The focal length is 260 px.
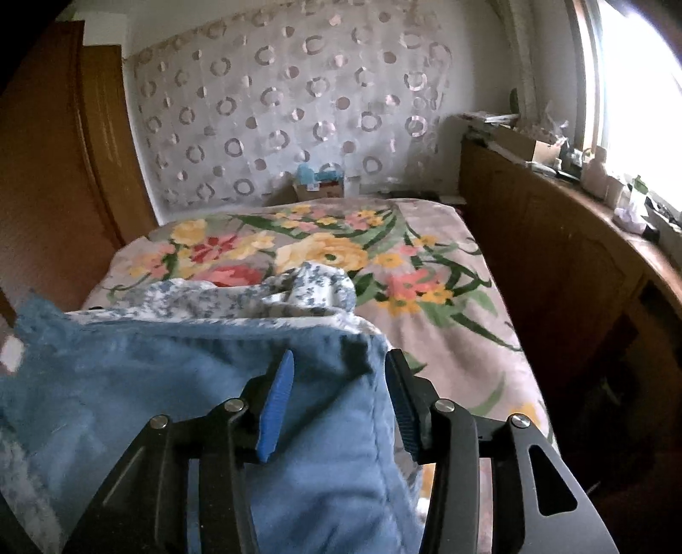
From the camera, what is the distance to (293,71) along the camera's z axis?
3.997ft

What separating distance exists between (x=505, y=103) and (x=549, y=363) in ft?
5.645

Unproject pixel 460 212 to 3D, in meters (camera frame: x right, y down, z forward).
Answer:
(0.841, -0.555, 1.661)

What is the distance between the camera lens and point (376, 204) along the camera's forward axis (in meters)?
1.142

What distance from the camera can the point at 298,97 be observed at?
134.8 centimetres

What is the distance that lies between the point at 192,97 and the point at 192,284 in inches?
59.08

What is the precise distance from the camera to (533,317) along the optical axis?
101.5 cm

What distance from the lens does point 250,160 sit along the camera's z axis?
1607 mm

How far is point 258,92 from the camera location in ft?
4.237

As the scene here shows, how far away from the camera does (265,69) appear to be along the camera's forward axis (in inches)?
46.75

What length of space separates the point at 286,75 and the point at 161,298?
1503 millimetres

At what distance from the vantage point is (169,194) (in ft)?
5.572

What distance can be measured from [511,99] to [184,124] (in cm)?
226.1

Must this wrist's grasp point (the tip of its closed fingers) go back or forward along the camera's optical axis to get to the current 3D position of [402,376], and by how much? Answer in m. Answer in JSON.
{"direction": "back", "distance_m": 0.036}

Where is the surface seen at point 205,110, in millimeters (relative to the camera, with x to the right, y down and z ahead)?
(-909, -1230, 1318)

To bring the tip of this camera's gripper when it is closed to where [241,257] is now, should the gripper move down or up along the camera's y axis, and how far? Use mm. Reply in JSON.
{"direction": "up", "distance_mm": 155}

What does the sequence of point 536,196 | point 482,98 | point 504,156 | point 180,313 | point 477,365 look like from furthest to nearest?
point 482,98
point 504,156
point 536,196
point 180,313
point 477,365

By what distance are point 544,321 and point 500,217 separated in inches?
24.36

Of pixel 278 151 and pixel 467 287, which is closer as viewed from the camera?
pixel 467 287

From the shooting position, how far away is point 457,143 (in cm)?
150.3

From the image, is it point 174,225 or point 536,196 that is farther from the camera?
point 174,225

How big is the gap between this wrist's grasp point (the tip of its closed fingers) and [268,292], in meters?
0.560

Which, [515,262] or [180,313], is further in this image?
[515,262]

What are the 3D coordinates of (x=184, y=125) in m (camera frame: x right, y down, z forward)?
(-1.092, -1.176, 1.359)

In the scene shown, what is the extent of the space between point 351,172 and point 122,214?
5.357 feet

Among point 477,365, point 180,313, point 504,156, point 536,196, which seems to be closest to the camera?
point 477,365

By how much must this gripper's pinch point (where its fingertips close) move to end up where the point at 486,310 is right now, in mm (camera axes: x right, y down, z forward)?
(376, 11, 480)
